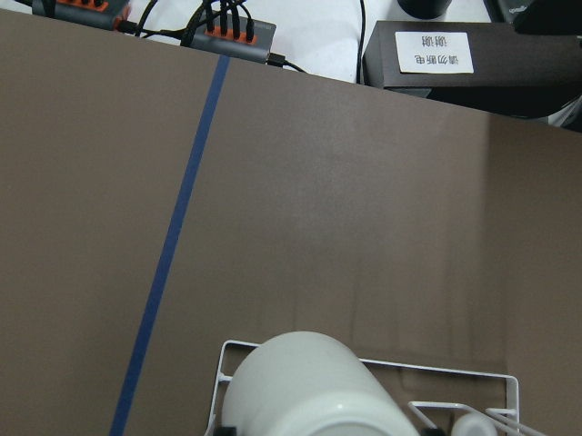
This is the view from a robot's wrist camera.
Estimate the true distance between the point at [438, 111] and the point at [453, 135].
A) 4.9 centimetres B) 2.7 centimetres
B
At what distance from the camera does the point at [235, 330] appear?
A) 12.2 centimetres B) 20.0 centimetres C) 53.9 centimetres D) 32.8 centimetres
D
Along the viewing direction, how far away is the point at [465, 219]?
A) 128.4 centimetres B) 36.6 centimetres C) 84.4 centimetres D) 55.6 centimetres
B
